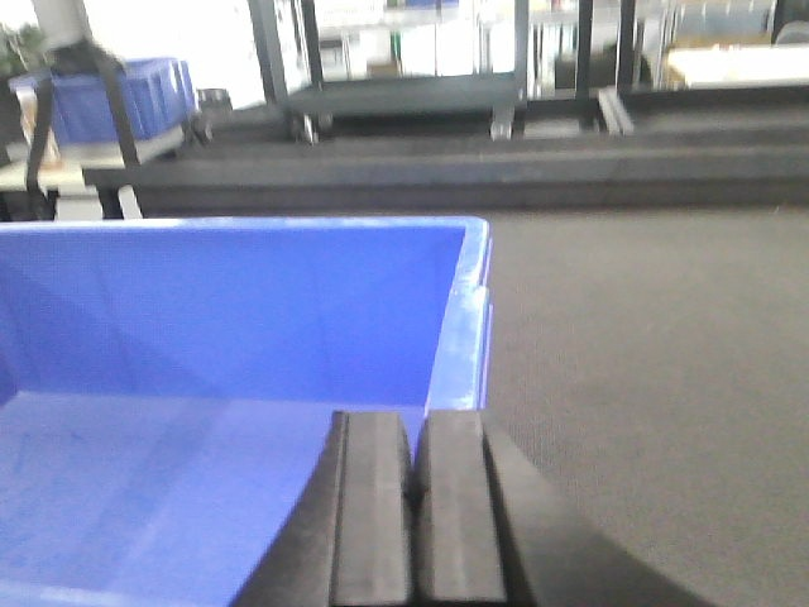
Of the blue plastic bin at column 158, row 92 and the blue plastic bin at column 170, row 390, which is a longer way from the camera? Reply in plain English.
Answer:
It's the blue plastic bin at column 158, row 92.
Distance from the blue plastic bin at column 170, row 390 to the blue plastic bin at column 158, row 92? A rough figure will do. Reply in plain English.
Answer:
Close to 1336 millimetres.
